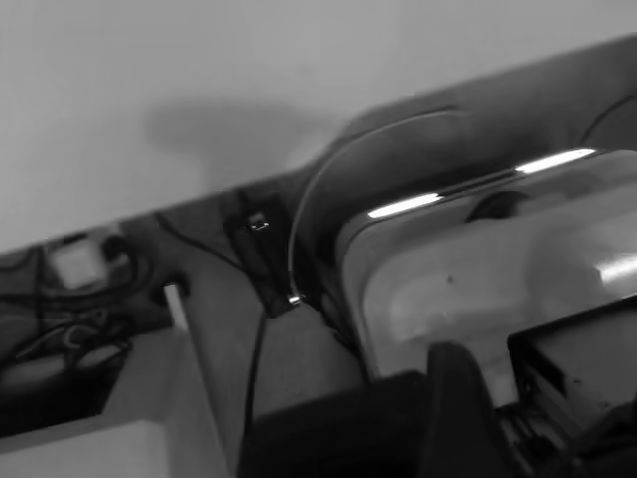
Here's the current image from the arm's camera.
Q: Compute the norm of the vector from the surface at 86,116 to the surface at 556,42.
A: 0.286 metres
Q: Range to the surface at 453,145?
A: 0.859 metres
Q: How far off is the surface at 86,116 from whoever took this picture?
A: 0.349 metres
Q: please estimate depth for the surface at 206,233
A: 0.840 metres
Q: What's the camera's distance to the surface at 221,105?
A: 0.360 metres
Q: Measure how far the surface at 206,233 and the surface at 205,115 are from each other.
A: 0.493 metres
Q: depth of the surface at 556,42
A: 0.384 metres
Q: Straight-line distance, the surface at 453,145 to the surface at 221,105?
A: 0.557 metres
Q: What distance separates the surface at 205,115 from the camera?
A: 0.360 metres
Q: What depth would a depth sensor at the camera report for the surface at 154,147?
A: 0.359 metres
